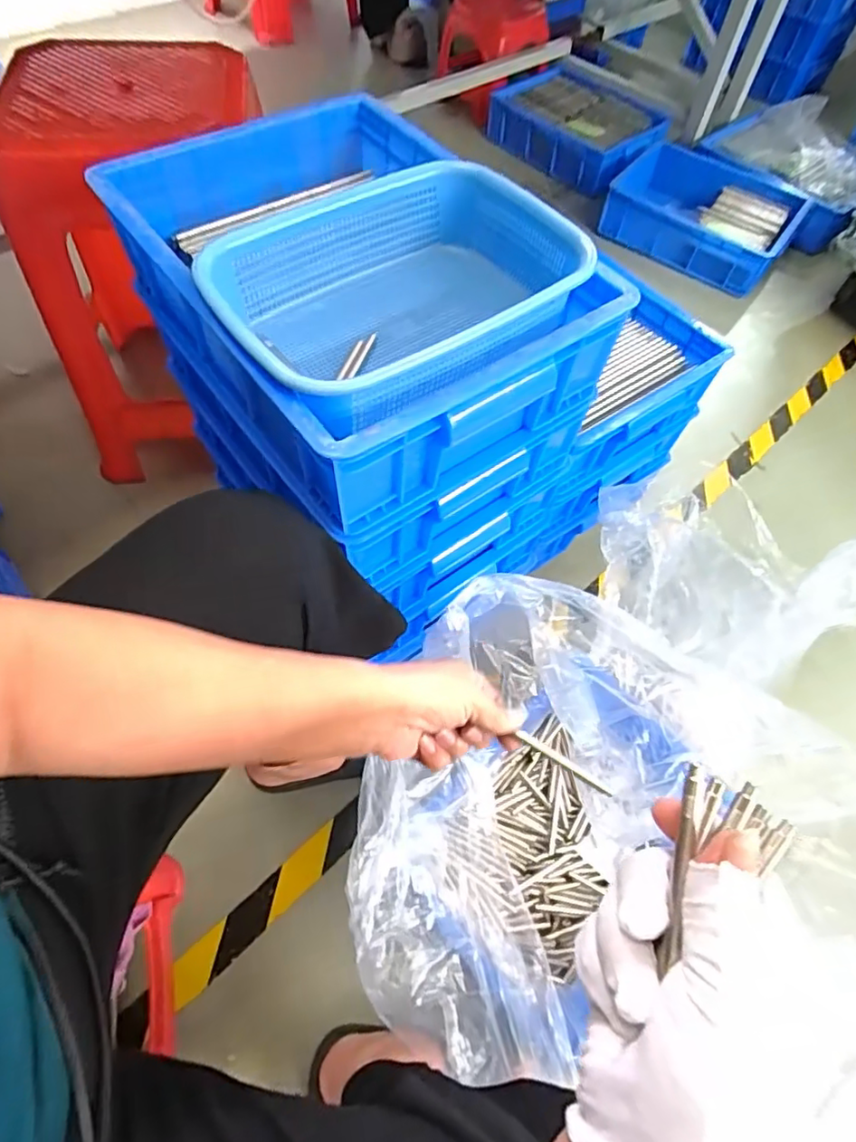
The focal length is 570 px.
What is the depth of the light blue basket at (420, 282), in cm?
47.5
